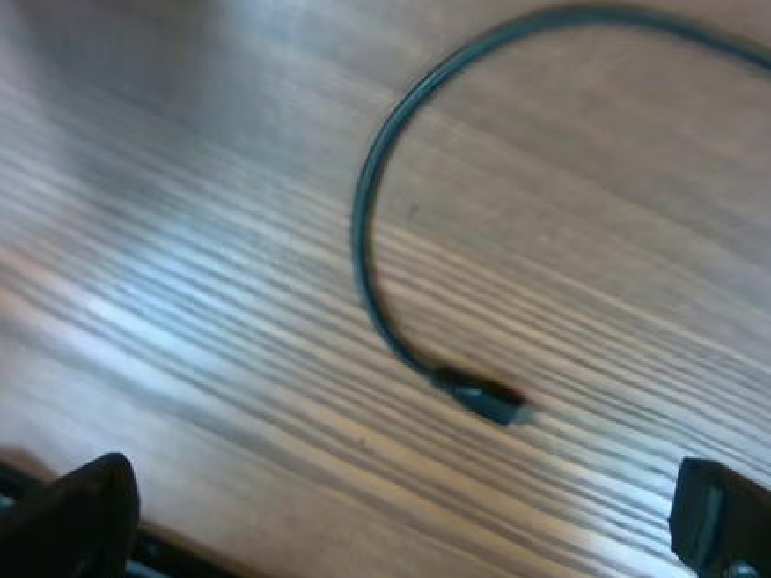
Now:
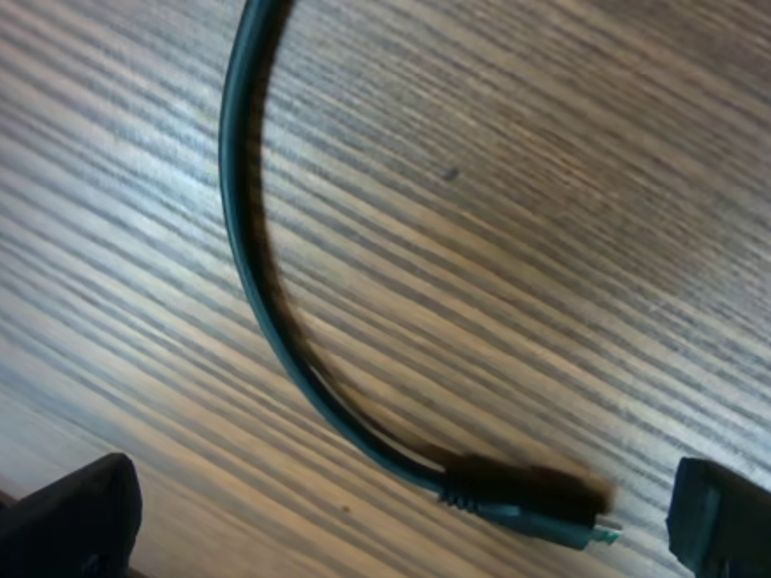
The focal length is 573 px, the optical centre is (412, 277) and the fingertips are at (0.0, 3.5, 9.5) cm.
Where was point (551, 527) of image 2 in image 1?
[496, 405]
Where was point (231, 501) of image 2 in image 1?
[279, 452]
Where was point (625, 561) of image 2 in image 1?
[541, 438]
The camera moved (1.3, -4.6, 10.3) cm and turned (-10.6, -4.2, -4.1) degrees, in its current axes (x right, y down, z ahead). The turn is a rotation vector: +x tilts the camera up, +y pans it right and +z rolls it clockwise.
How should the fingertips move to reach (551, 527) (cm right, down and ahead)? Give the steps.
In image 1: (496, 405)
Lens distortion: small
Without the rotation = (496, 405) rotated by (10.6, 4.2, 4.1) degrees = (531, 305)
Shift in y = 305 - 527 = -222 px
Pixels from centre = 305 - 277 = 28 px
Depth = (focal length × move down - pixels from centre × move ahead) / shift = (573 × (-4.6) - 28 × 10.3) / (-222) = (-2635.8 - 288.4) / (-222) = -2924.2 / (-222) = 13.2 cm
Right of the camera = (x - centre x) × depth / focal length = (551 - 412) × 13.2 / 573 = 3.2 cm
Down from the camera = (y - centre y) × depth / focal length = (527 - 277) × 13.2 / 573 = 5.8 cm
From the fingertips = (right, down, depth) - fingertips = (3.2, 5.8, 13.2) - (0.0, 3.5, 9.5) = (3.2, 2.3, 3.7) cm
Between the fingers? no
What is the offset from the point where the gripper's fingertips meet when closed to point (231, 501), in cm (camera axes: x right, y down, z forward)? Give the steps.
In image 1: (279, 452)
Lens distortion: small
Without the rotation = (279, 452) rotated by (10.6, 4.2, 4.1) degrees = (319, 332)
Shift in y = 332 - 501 = -169 px
Pixels from centre = 332 - 277 = 55 px
Depth = (focal length × move down - pixels from centre × move ahead) / shift = (573 × (-4.6) - 55 × 10.3) / (-169) = (-2635.8 - 566.5) / (-169) = -3202.3 / (-169) = 18.9 cm
Right of the camera = (x - centre x) × depth / focal length = (231 - 412) × 18.9 / 573 = -6.0 cm
Down from the camera = (y - centre y) × depth / focal length = (501 - 277) × 18.9 / 573 = 7.4 cm
From the fingertips = (right, down, depth) - fingertips = (-6.0, 7.4, 18.9) - (0.0, 3.5, 9.5) = (-6.0, 3.9, 9.4) cm
Between the fingers? no
